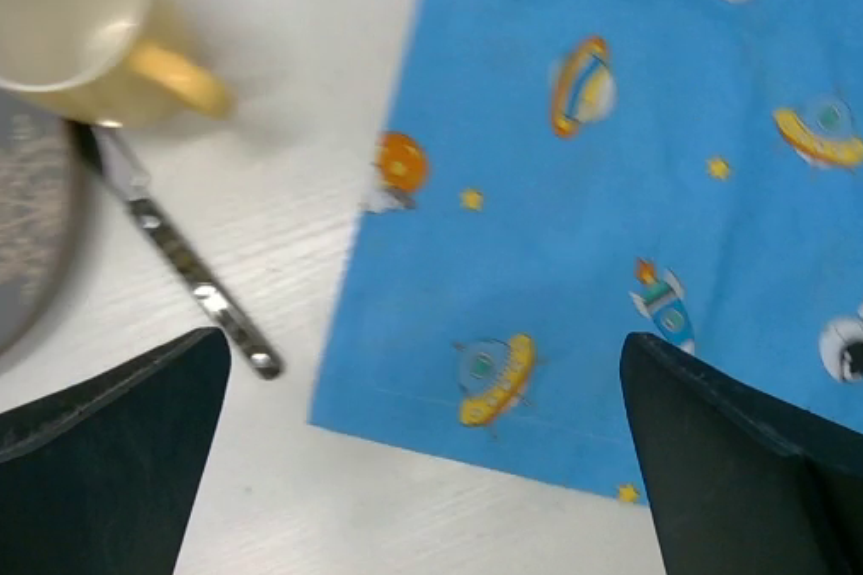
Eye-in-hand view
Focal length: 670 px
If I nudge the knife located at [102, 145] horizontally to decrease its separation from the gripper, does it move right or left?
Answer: Right
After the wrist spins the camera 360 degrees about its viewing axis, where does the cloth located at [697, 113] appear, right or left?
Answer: Right
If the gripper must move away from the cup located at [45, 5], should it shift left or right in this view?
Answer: Right
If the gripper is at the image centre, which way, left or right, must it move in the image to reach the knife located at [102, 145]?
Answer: Left
